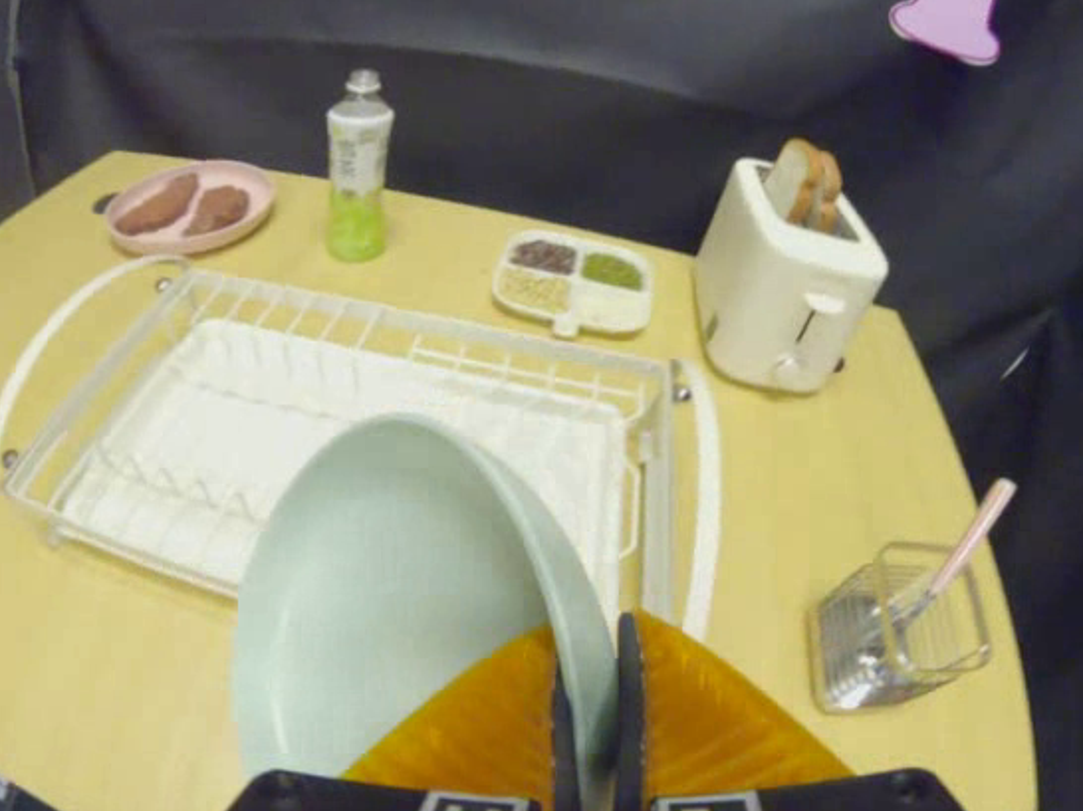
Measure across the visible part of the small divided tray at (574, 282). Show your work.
Physical size ≈ 17.2 cm
Edges: (496, 268), (652, 308)
Apparent size = √((652 - 496)² + (308 - 268)²) = 161 px
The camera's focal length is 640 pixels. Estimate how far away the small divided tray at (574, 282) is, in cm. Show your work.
Distance from the camera = focal length · physical size / apparent size = 640 · 17.2 / 161 = 68.4 cm
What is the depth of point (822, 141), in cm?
74.8
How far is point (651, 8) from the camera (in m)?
0.64
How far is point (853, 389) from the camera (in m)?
0.66
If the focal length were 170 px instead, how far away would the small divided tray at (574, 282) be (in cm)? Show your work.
Distance from the camera = focal length · physical size / apparent size = 170 · 17.2 / 161 = 18.2 cm
